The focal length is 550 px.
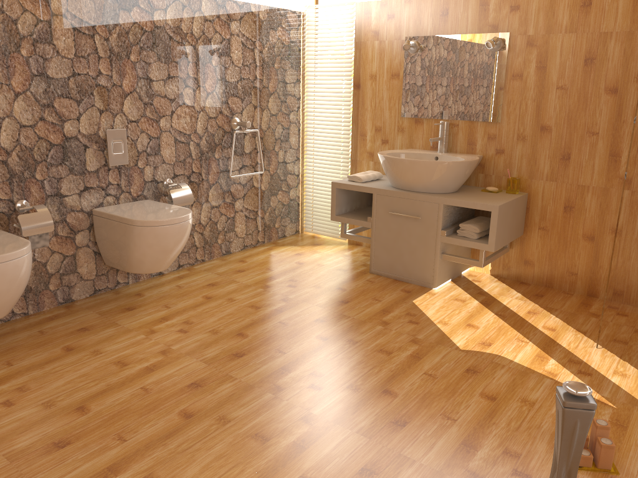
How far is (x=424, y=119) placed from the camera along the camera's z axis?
371 centimetres

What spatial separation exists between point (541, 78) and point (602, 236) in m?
0.98

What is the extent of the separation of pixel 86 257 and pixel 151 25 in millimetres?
1353

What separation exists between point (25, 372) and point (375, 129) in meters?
2.68

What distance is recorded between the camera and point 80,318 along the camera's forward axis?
2.86 metres

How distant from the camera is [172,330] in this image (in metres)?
2.74

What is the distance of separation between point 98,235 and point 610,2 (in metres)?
3.03

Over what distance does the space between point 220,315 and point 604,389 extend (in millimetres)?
1830

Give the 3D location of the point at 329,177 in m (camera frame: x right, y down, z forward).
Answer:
(0.09, -0.48, 4.32)

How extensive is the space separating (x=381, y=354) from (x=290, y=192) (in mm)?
2096

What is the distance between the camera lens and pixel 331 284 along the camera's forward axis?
3.43 meters

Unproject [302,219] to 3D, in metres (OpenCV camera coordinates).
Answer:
(-0.14, -0.16, 4.54)

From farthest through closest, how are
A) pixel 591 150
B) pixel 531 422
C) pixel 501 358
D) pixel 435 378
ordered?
pixel 591 150 → pixel 501 358 → pixel 435 378 → pixel 531 422

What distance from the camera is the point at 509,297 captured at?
3262 millimetres

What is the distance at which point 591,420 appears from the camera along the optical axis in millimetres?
1343

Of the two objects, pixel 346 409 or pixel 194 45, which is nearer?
pixel 346 409

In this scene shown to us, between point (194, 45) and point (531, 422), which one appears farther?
point (194, 45)

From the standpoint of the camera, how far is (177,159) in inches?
135

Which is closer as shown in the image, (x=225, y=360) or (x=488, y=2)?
(x=225, y=360)

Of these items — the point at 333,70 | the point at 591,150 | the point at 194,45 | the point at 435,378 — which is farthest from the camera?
the point at 333,70

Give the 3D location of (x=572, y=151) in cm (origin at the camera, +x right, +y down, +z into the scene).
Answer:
(146, -51, 319)

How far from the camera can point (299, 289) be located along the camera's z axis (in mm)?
3322

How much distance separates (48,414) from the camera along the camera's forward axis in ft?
6.68
